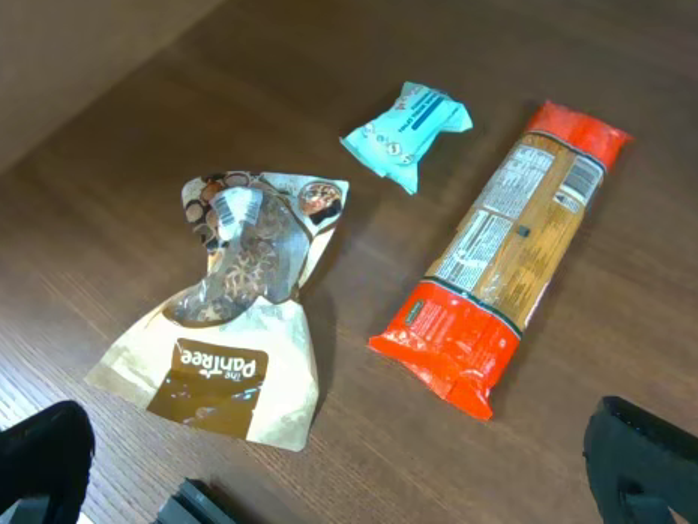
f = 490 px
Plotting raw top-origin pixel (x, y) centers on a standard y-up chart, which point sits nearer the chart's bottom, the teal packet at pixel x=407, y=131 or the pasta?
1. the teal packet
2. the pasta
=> 1
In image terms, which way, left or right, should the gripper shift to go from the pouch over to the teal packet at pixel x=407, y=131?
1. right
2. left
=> 1
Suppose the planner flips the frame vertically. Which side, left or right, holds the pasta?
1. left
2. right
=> 2
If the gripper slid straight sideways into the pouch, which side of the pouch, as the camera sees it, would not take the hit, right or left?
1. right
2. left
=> 2
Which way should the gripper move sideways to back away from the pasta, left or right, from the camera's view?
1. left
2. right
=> 1
